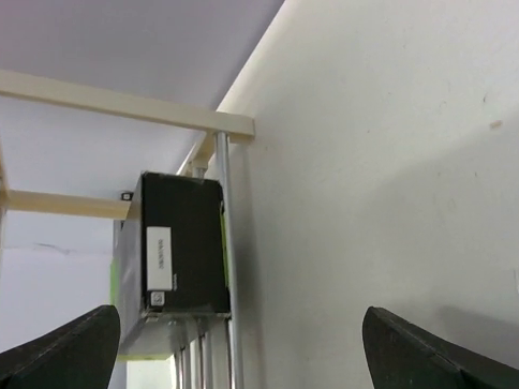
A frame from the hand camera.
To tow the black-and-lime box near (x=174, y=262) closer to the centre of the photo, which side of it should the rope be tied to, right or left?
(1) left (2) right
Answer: 2
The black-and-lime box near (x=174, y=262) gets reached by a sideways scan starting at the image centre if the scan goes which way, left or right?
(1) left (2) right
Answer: 1
